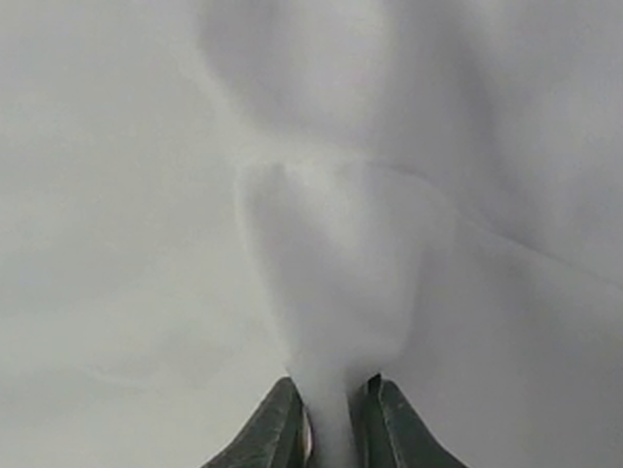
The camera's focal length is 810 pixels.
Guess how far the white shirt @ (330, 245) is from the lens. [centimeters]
17.2 cm.

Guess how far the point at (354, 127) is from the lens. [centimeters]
17.9 cm.

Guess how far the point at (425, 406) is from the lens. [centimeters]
17.4 cm.

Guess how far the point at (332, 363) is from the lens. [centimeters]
15.5 cm.

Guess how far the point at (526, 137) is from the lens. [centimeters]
17.3 cm.

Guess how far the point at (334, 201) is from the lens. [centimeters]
17.5 cm.

